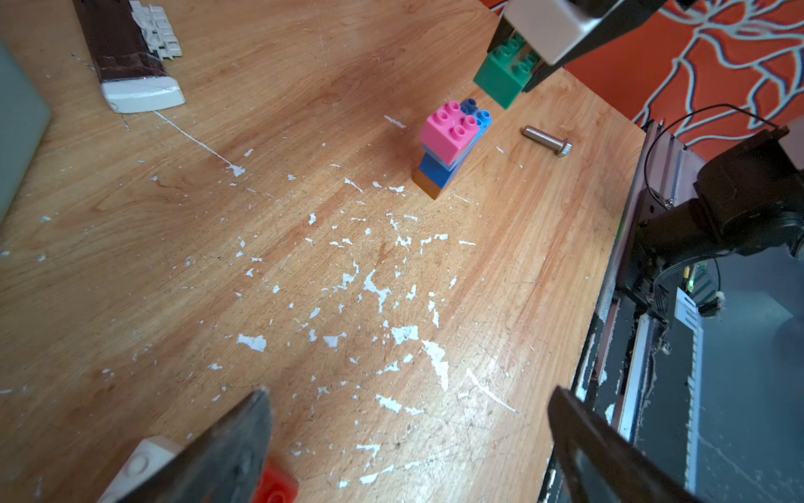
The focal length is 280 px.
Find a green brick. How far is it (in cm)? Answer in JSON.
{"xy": [503, 74], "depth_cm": 15.8}
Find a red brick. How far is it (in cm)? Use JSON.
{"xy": [275, 483], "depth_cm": 15.5}
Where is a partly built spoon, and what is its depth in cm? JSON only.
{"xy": [449, 147], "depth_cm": 21.7}
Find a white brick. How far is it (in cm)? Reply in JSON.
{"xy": [143, 457], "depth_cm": 14.5}
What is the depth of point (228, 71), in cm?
29.2
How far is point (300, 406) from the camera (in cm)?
19.0
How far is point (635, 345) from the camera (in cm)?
29.6
